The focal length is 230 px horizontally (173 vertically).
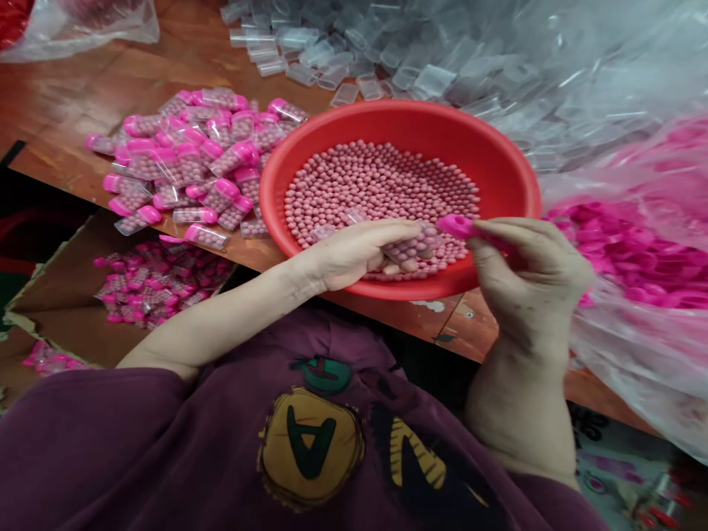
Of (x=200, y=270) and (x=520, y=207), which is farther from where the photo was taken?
(x=200, y=270)

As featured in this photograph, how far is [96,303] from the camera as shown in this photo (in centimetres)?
54.0

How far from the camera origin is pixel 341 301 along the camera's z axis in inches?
15.29

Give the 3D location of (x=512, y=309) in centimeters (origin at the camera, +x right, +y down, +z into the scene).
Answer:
(12.6, 4.7, 22.8)

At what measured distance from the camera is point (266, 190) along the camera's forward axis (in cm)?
25.8

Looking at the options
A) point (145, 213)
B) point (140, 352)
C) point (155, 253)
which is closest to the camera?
point (140, 352)

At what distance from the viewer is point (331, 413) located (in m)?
0.200

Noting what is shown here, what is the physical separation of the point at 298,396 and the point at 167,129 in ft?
1.634

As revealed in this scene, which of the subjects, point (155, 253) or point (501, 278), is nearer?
point (501, 278)

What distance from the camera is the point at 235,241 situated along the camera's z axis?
13.59 inches

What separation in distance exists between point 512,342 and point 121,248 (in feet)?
2.875

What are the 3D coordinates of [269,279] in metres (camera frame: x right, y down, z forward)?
(-0.079, 0.018, 0.208)

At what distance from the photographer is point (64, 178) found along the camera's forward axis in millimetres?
293

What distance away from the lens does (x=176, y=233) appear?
0.329 meters

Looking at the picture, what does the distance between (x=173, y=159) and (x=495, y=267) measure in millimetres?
437

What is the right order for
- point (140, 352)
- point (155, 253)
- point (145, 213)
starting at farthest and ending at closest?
point (155, 253), point (145, 213), point (140, 352)

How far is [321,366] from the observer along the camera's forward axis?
26.5 cm

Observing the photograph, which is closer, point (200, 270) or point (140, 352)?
point (140, 352)

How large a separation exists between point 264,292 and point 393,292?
14.3cm

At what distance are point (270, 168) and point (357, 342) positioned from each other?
0.345 meters

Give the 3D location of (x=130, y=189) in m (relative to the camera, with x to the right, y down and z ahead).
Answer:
(-0.358, -0.164, 0.303)

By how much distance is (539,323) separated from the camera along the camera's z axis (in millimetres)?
228

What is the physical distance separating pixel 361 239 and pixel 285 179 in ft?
0.616
